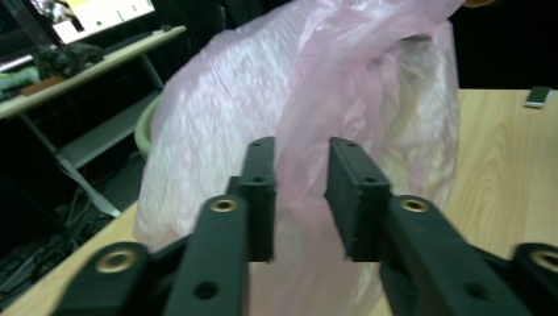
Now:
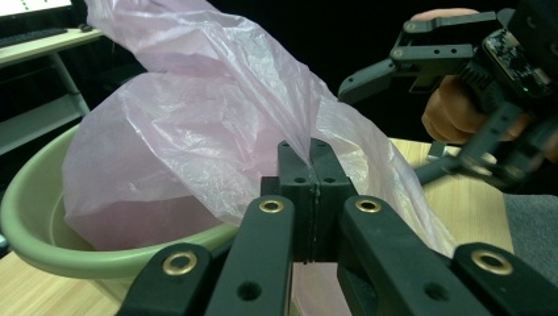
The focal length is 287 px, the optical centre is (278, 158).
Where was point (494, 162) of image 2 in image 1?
out of view
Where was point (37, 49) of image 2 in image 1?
[131, 52]
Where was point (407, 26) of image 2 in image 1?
moved
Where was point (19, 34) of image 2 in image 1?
[118, 42]
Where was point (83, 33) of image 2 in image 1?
[165, 33]
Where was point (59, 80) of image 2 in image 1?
[149, 79]
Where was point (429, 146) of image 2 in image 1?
[528, 93]
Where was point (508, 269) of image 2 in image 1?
on the gripper
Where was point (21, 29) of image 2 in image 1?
[119, 38]
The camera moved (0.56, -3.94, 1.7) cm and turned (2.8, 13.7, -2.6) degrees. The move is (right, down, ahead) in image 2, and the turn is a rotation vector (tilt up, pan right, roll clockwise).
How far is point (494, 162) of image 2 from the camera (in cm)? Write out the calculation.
Same point in image 1: out of view, so can't triangulate
Depth by eye ≈ 16.4 cm
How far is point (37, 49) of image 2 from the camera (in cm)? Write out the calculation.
Same point in image 1: (131, 52)
Lens distortion: small
Without the rotation = (131, 52) rotated by (-2.8, -13.7, 2.6) degrees = (40, 42)
Shift in y = 42 - 49 = -7 px, too small to triangulate
Depth by eye ≈ 125.0 cm
